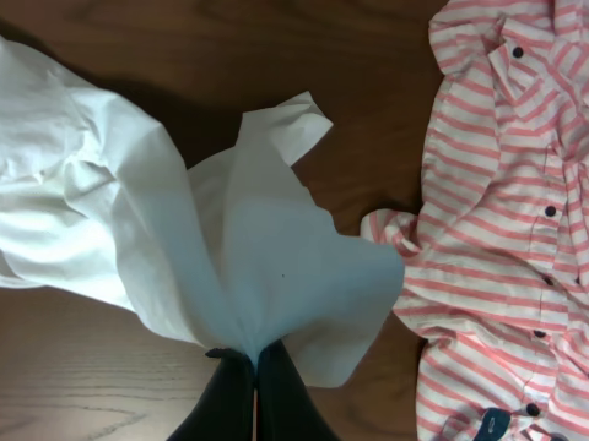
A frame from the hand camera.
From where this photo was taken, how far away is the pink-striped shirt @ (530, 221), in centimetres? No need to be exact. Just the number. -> 47
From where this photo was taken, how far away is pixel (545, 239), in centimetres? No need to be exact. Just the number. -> 47
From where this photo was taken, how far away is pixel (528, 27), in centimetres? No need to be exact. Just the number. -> 47
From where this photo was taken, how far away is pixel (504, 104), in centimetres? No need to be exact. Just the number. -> 47
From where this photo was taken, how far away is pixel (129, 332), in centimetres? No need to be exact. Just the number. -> 40
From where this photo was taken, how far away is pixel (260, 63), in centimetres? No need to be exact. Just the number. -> 44
